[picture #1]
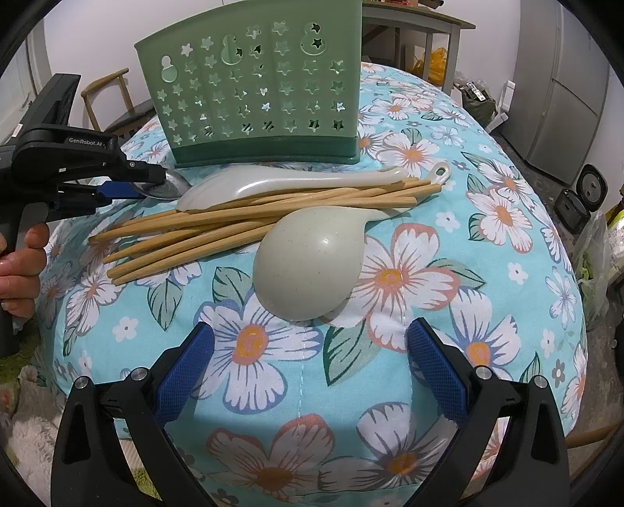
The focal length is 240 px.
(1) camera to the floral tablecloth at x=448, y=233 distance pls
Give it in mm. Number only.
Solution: 133
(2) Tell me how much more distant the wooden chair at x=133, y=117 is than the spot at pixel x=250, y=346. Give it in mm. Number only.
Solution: 647
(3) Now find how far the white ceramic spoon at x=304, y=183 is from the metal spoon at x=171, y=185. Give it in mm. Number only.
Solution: 121
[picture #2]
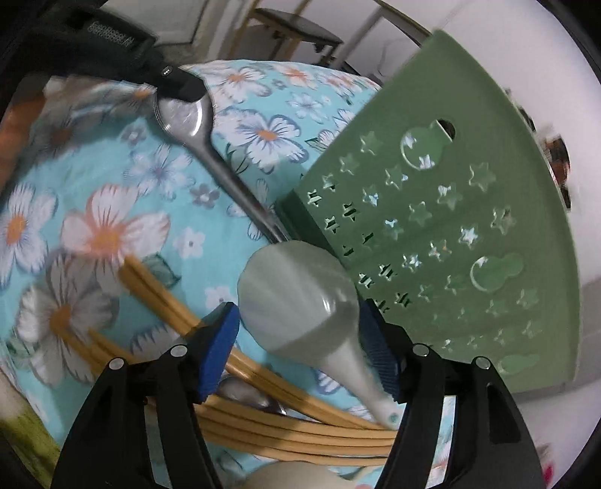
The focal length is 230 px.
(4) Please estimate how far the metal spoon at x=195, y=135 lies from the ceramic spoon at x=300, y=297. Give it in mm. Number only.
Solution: 128
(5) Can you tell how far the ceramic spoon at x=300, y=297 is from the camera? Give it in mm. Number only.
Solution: 122
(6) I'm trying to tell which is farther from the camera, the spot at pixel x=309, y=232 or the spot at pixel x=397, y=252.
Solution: spot at pixel x=309, y=232
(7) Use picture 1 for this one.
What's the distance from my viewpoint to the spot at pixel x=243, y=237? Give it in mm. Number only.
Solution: 134
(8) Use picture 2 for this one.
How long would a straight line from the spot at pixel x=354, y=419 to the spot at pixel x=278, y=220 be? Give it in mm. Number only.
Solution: 147
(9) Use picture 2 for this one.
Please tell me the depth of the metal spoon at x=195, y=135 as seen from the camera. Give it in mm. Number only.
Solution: 137
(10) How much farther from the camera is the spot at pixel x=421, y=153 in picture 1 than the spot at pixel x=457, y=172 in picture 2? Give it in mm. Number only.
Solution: 112
